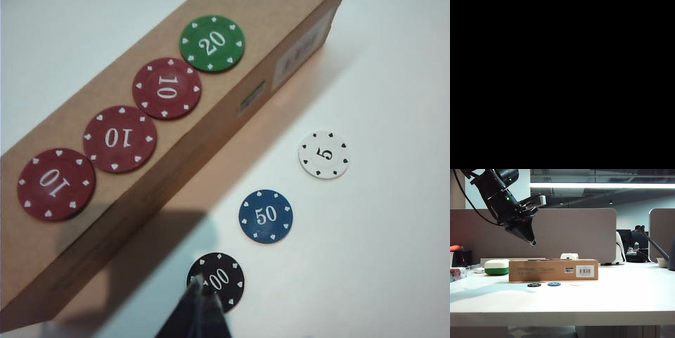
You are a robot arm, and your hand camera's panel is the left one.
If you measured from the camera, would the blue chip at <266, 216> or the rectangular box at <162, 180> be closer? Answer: the rectangular box
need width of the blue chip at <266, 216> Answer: 3.9cm
